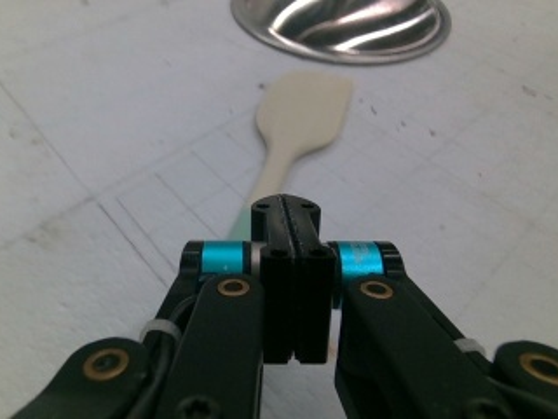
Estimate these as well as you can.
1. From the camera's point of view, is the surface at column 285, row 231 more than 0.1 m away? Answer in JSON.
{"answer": false}
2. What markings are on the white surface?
It has thin straight lines and small dark scuffs.
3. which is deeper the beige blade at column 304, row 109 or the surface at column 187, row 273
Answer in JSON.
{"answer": "beige blade at column 304, row 109"}
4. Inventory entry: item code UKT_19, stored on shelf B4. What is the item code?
UKT_19
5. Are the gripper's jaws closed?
Yes, they are closed.
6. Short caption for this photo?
Robot gripper facing a spatula
